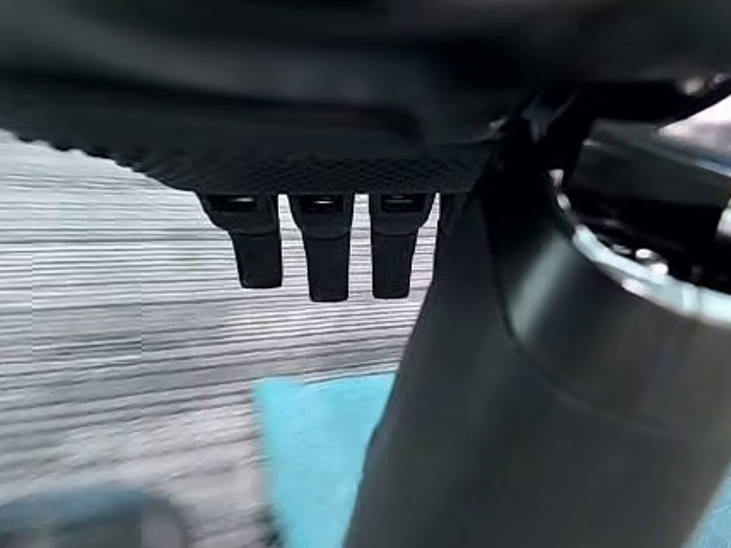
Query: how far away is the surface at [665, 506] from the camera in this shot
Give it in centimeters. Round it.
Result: 8 cm
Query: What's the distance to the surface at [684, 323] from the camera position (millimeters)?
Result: 63 mm
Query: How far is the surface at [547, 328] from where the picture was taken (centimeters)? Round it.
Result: 8 cm
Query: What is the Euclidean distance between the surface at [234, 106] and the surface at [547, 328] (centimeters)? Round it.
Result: 5 cm
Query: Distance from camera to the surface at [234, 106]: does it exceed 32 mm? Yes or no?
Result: Yes
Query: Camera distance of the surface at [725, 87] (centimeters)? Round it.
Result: 6 cm
